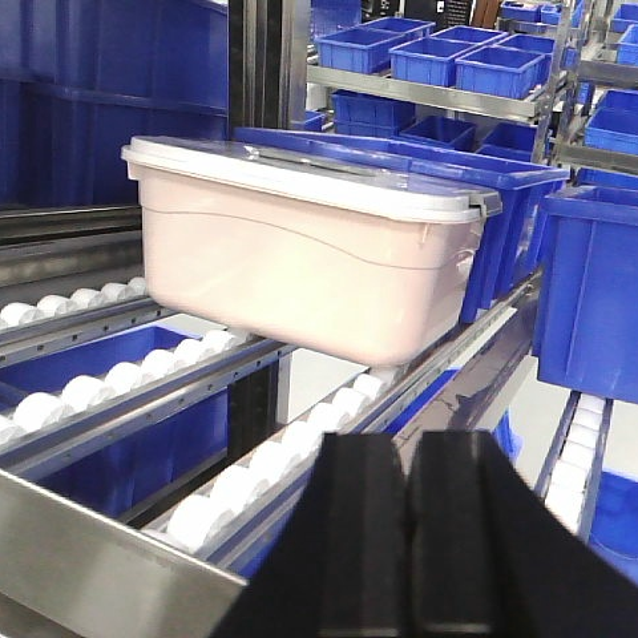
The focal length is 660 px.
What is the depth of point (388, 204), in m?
0.485
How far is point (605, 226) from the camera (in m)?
0.530
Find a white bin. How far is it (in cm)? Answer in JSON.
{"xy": [326, 255], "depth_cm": 52.6}
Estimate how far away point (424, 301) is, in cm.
53.4
